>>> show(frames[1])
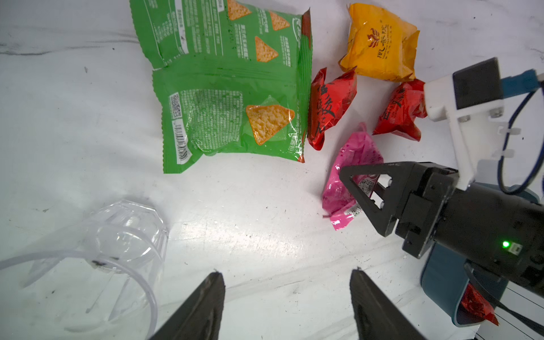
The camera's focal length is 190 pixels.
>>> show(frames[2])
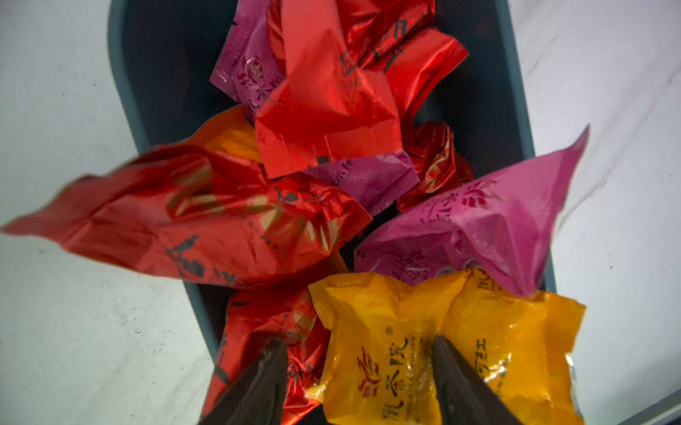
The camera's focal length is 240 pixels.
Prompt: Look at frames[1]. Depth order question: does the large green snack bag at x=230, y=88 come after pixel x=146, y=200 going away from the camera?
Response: no

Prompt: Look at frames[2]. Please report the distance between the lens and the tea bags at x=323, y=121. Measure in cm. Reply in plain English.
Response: That's 7.9 centimetres.

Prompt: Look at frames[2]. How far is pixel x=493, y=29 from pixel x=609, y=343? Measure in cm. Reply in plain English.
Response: Around 24.7 centimetres.

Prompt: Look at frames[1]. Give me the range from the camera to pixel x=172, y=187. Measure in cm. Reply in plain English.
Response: It's 18.0 centimetres away.

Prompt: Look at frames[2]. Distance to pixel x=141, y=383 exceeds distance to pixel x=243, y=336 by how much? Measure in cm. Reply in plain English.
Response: Pixel x=141, y=383 sits 8.3 centimetres further back.

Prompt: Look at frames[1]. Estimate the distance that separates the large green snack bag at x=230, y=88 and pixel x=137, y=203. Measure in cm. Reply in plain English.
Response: approx 12.9 centimetres

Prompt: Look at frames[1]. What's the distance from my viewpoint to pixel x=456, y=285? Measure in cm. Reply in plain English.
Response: The camera is 30.7 centimetres from pixel x=456, y=285.

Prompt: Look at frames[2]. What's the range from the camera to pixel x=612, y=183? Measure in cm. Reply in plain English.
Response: About 17.2 centimetres from the camera.

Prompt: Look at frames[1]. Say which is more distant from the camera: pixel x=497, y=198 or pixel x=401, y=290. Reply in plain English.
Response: Pixel x=401, y=290 sits farther back.

